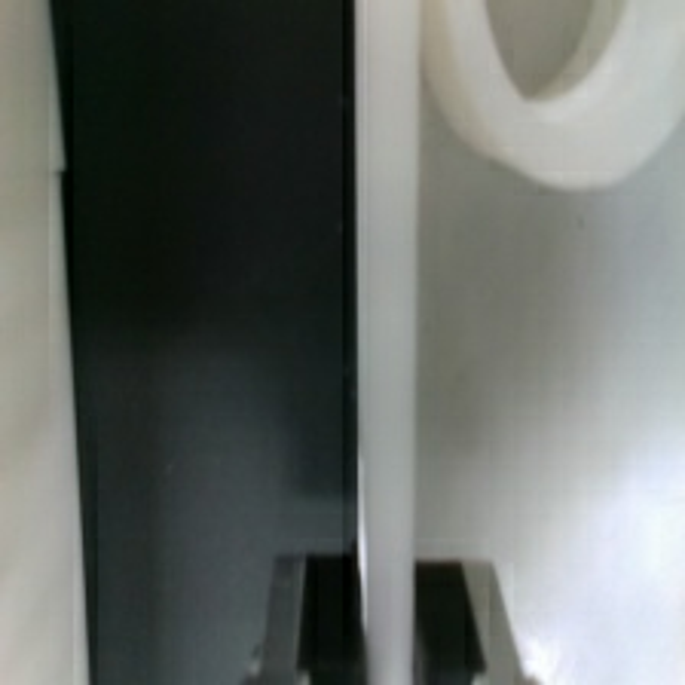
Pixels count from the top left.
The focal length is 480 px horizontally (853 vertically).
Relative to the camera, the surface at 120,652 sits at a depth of 11.2 cm.
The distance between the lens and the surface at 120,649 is 11.2 cm.
